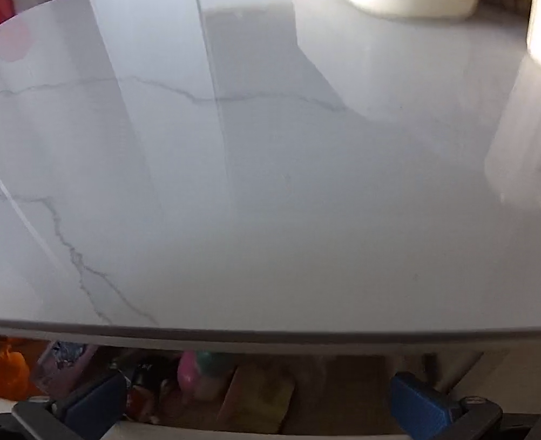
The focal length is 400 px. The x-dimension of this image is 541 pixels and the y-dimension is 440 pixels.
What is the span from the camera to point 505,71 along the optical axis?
0.815 feet

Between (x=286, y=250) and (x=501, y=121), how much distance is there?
16.0 centimetres

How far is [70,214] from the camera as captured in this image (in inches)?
6.85

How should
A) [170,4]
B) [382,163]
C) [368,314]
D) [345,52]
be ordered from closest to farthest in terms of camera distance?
[368,314], [382,163], [345,52], [170,4]

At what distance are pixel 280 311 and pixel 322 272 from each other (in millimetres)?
23

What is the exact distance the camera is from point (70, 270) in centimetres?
15.1

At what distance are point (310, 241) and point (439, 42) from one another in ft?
0.756

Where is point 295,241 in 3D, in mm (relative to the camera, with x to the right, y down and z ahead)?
(10, 8, 156)

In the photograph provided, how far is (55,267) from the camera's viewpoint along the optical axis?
0.499ft

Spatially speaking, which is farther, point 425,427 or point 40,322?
point 40,322

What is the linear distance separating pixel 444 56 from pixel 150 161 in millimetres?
221

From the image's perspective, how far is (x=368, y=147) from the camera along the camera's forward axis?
7.56 inches

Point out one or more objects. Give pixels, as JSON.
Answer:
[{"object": "orange toy", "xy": [0, 366]}, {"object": "patterned pouch", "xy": [62, 360]}]

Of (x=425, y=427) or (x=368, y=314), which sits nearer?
(x=425, y=427)

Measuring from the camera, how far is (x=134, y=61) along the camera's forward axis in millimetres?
283

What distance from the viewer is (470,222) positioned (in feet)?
0.522

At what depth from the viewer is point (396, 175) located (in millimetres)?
178

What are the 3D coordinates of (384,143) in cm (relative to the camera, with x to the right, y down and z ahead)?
(5.7, -3.9, 19.3)
